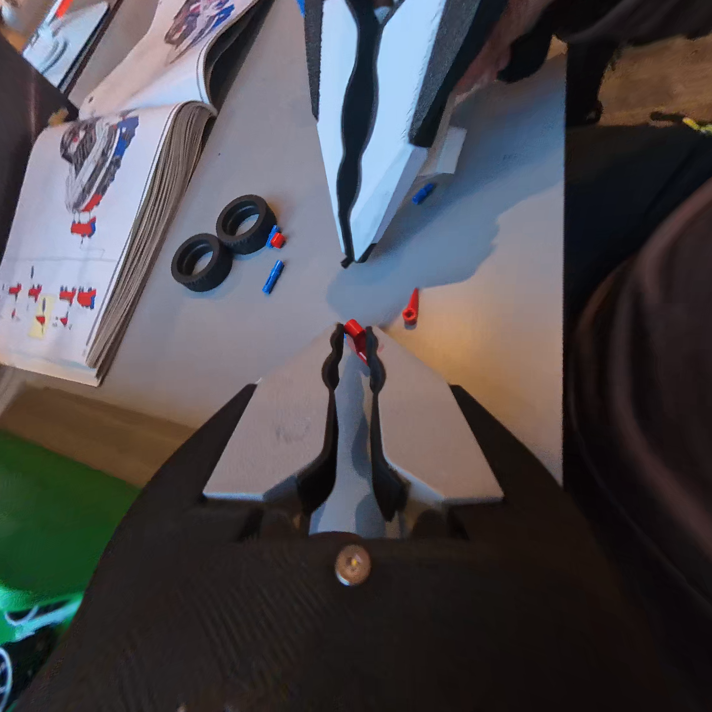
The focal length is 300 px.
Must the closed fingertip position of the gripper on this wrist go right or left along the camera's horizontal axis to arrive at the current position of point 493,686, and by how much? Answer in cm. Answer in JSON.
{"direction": "right", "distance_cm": 1.8}

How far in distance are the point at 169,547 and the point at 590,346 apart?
10.37 inches

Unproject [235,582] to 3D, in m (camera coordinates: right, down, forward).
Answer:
(-0.019, 0.036, 0.047)

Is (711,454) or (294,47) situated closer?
(711,454)

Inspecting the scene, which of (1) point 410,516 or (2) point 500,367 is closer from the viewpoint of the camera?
(1) point 410,516

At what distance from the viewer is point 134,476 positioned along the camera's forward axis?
7.46 inches

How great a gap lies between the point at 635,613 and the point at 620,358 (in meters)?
0.16

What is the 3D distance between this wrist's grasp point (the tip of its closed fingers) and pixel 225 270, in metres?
0.12

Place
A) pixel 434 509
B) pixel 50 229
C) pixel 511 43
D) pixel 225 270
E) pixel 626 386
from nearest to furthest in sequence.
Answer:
1. pixel 434 509
2. pixel 511 43
3. pixel 626 386
4. pixel 225 270
5. pixel 50 229

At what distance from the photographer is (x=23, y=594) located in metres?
0.07

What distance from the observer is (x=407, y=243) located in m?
0.18

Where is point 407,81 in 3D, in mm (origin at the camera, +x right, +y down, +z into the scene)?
(19, -101, 110)

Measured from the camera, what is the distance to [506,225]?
169mm

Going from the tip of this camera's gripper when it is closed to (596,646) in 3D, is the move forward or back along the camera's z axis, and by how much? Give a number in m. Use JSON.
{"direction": "back", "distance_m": 0.110}

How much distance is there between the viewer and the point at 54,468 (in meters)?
0.17

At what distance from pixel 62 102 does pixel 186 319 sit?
0.35 metres

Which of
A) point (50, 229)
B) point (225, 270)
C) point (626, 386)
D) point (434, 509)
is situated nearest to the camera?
point (434, 509)

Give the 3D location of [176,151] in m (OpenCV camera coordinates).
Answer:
(-0.152, -0.174, 0.254)

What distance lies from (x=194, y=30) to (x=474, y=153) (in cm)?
38.8

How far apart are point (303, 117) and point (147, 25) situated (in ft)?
1.21

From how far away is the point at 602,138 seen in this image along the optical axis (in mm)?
263

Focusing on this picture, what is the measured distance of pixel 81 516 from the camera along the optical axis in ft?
0.38

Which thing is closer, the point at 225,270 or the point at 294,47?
the point at 225,270

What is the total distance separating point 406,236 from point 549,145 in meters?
0.10

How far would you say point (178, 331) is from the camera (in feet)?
0.71

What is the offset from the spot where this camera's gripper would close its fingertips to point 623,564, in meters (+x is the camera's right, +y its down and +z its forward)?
(0.170, 0.147, 0.037)

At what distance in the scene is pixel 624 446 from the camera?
6.75 inches
